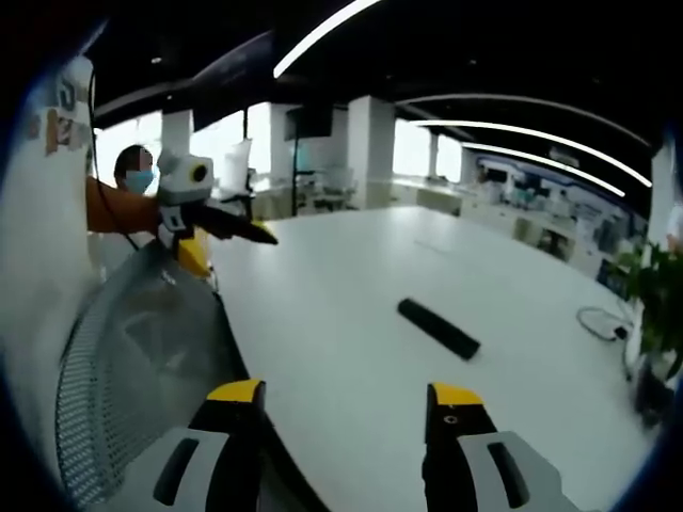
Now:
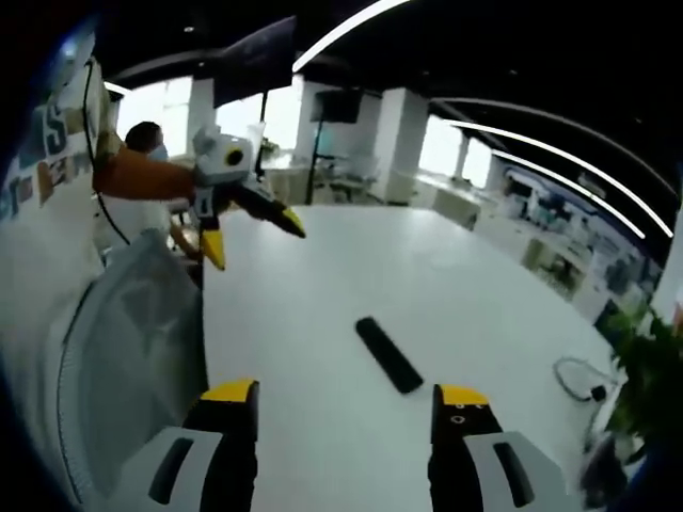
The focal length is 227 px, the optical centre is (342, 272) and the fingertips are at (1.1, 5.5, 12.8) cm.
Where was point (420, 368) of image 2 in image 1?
[472, 334]
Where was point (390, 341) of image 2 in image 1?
[436, 316]
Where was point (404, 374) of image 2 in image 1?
[460, 342]
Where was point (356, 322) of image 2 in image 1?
[398, 305]
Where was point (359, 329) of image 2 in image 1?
[401, 310]
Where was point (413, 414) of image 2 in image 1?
[479, 375]
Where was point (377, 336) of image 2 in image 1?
[422, 313]
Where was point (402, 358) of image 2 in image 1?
[454, 328]
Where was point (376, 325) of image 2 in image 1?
[417, 304]
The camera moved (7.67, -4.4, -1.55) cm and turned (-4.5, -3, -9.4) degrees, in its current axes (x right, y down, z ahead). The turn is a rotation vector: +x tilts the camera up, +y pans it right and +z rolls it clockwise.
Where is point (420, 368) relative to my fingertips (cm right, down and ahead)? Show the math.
Match in image 1: (472, 334)
Lens distortion: too large to triangulate
Depth by eye ≈ 32.1 cm
Right of the camera ≈ 12.2 cm
Down from the camera ≈ 15.2 cm
Offset = (right, down, depth) − fingertips = (12.2, 15.2, 32.1) − (1.1, 5.5, 12.8) = (11.1, 9.7, 19.3) cm
Between the fingers? no
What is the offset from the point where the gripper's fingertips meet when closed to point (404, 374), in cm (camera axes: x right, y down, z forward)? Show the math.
Match in image 1: (460, 342)
Lens distortion: too large to triangulate
Depth by eye ≈ 29.5 cm
Right of the camera ≈ 9.0 cm
Down from the camera ≈ 14.8 cm
Offset = (right, down, depth) − fingertips = (9.0, 14.8, 29.5) − (1.1, 5.5, 12.8) = (7.9, 9.3, 16.7) cm
Between the fingers? no
